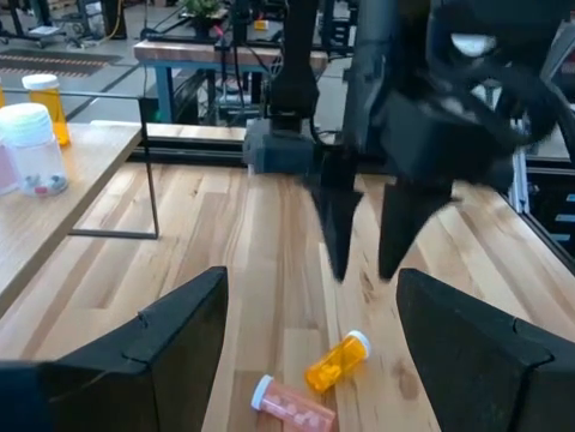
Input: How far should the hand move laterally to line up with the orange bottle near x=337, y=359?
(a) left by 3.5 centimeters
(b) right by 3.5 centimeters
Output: (b) right by 3.5 centimeters
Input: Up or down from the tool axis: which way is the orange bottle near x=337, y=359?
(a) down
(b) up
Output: (a) down
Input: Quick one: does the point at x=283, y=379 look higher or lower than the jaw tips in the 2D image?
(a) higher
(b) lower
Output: (b) lower
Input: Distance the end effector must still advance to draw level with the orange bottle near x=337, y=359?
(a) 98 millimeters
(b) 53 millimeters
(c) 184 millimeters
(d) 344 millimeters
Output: (c) 184 millimeters
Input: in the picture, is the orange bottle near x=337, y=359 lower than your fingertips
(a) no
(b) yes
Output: (b) yes
